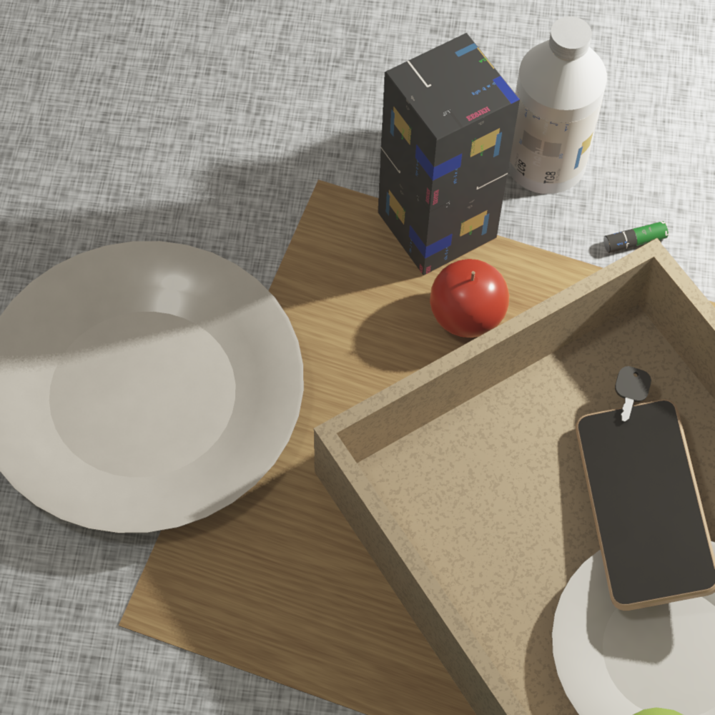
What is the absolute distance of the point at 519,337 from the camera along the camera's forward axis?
1.209m

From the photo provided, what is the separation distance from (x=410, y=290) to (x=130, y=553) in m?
0.301

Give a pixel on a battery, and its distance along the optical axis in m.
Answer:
(635, 237), 1.313 m

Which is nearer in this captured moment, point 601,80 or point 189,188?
point 601,80

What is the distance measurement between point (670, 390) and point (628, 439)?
69 mm

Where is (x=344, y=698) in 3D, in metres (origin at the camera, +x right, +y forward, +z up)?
(-0.009, 1.146, -0.236)

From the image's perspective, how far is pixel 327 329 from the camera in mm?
1283

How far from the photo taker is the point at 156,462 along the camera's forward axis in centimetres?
122.4

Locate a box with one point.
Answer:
(445, 151)

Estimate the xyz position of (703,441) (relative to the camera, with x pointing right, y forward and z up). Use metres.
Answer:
(0.258, 1.240, -0.063)

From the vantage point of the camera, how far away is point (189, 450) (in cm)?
122.9

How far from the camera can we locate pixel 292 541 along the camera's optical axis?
1200mm

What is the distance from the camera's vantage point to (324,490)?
1.220 meters

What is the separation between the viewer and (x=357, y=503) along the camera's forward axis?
1.153 meters

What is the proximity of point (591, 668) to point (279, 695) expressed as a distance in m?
0.217

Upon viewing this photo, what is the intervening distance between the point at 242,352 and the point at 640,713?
15.95 inches

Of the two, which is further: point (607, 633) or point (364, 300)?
point (364, 300)

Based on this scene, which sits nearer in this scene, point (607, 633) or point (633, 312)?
point (607, 633)

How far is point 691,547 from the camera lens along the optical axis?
1159 mm
